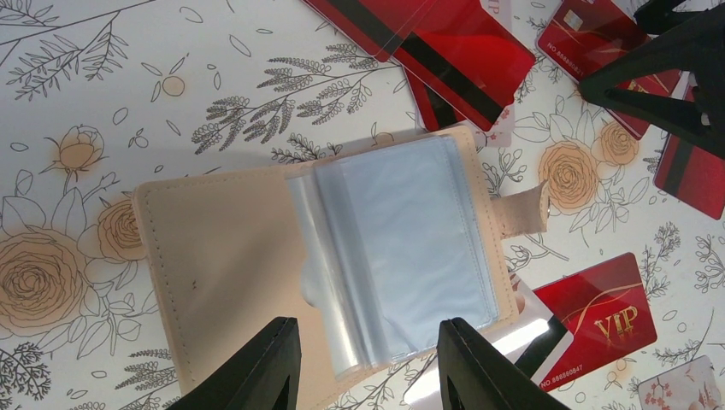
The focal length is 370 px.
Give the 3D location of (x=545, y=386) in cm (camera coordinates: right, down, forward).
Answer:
(9.7, 9.7, 19.6)

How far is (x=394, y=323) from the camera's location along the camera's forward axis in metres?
0.17

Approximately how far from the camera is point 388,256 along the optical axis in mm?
171

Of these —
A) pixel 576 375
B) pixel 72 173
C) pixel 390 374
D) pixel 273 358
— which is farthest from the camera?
pixel 576 375

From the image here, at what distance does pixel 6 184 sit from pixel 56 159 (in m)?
0.02

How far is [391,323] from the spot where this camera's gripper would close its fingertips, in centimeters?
7.9

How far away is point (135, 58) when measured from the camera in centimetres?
16.1

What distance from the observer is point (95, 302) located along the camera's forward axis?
15.3 centimetres

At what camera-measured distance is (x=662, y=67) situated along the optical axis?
15.4 cm

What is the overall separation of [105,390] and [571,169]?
250 mm

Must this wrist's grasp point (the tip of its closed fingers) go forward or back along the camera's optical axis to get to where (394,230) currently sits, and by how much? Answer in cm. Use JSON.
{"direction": "forward", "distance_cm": 7.6}

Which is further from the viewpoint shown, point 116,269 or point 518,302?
point 518,302

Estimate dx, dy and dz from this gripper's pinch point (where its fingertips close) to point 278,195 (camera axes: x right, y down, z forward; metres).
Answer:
(-0.038, -0.038, 0.060)

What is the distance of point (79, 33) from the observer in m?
0.16

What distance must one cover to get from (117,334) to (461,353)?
0.15 metres

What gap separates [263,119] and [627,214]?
208mm

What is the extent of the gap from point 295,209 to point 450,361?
101 mm

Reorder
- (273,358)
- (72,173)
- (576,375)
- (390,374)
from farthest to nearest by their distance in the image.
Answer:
(576,375) → (390,374) → (72,173) → (273,358)

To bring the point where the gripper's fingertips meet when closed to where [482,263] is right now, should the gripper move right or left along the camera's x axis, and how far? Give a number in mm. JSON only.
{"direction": "right", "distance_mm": 58}

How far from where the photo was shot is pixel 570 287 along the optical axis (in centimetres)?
20.2

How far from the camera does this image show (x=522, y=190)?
199 millimetres

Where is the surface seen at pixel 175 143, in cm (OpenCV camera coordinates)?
(-8.3, -2.7, 16.3)

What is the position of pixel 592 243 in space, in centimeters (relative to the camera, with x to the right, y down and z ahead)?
(12.8, 2.2, 20.6)

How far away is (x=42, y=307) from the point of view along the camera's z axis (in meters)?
0.15

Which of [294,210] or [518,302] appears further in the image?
[518,302]

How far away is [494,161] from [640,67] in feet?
0.24

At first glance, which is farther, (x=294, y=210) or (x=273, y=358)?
(x=294, y=210)
